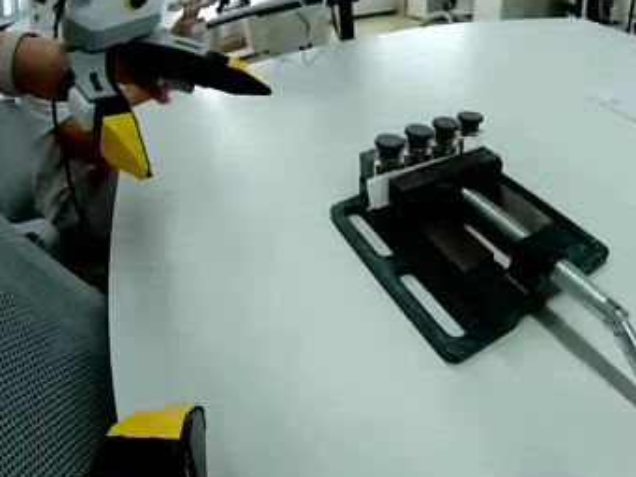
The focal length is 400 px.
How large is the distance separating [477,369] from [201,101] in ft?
1.715

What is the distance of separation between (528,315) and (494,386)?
0.050 meters

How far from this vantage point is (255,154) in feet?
1.275

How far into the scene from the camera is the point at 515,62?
0.513m

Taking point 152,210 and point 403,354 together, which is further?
point 152,210

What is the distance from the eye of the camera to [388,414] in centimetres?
17.4

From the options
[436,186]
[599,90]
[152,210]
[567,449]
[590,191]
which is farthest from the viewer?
[599,90]

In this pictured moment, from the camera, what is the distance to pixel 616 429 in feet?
0.435

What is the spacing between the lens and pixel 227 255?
28.1 centimetres

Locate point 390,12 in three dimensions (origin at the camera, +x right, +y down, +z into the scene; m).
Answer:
(0.775, -2.898, 4.436)

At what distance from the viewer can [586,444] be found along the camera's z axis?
0.437 feet

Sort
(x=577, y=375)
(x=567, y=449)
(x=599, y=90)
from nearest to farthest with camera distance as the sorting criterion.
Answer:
(x=567, y=449) → (x=577, y=375) → (x=599, y=90)

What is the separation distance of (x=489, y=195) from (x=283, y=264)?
14.5 centimetres

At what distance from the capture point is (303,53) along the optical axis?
0.664m

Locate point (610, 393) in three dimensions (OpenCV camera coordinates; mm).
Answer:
(140, 81, 147)

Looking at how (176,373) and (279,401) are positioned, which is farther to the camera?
(176,373)

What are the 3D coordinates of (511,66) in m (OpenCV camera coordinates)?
(0.277, -0.261, 0.500)

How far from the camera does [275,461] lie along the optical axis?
166 mm

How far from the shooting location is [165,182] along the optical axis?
1.244ft

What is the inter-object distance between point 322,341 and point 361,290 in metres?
0.041

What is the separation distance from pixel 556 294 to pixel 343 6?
2.872 ft

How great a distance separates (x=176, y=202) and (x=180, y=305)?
0.126 metres

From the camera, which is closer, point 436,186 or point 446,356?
point 446,356
